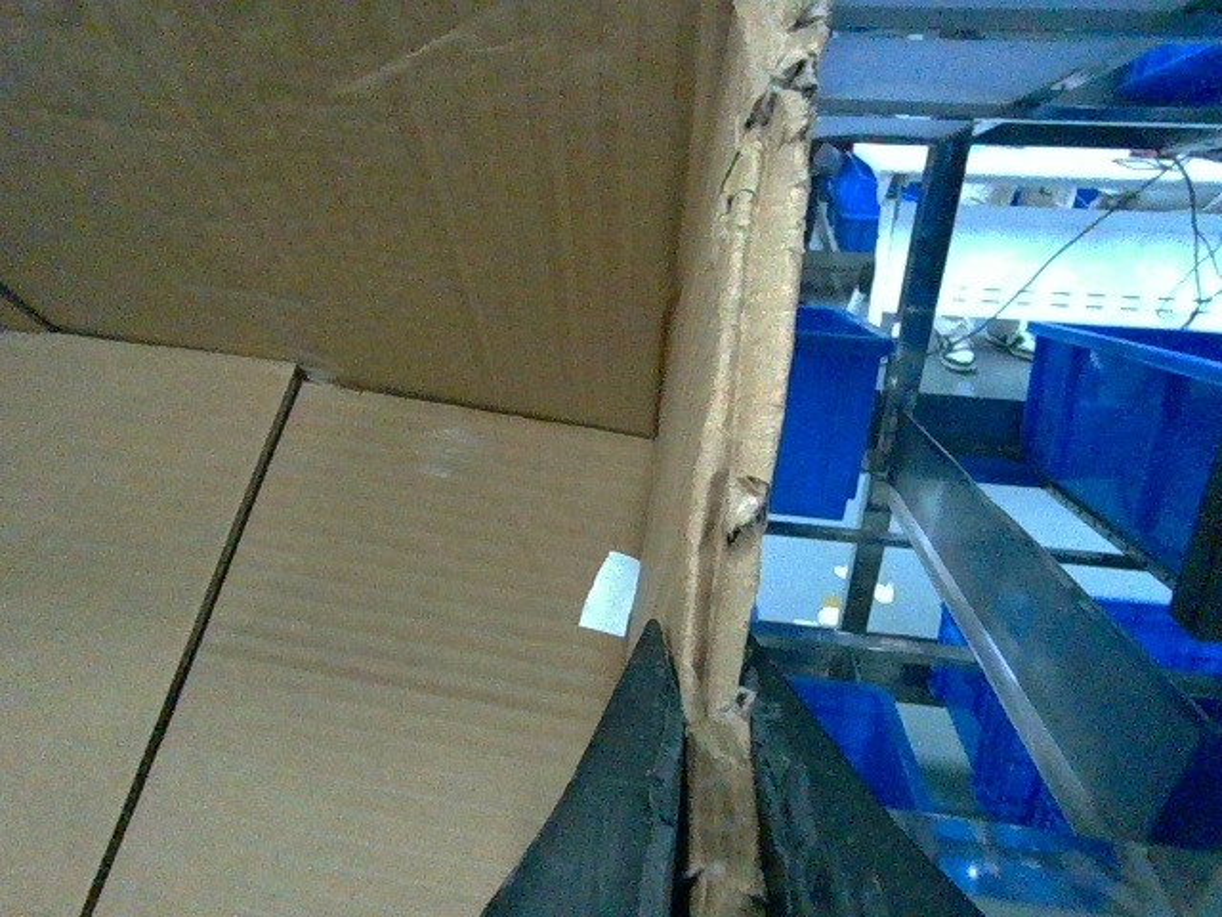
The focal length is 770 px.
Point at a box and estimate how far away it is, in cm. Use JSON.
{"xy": [506, 224], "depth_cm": 21.1}
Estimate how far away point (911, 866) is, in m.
0.06
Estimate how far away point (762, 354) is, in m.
0.09
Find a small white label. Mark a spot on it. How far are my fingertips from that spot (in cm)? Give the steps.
Where the fingertips would meet: pixel (689, 647), depth ≈ 10.1 cm
Small white label: pixel (608, 602), depth ≈ 27.3 cm
Forward = object depth − fingertip depth = 27.3 − 10.1 = 17.2 cm
Right of the fingertips ≈ -1.4 cm
Down from the fingertips ≈ 2.3 cm
Distance = √(forward² + right² + down²) = √(17.2² + (-1.4)² + 2.3²) = 17.4 cm
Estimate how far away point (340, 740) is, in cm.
25.0
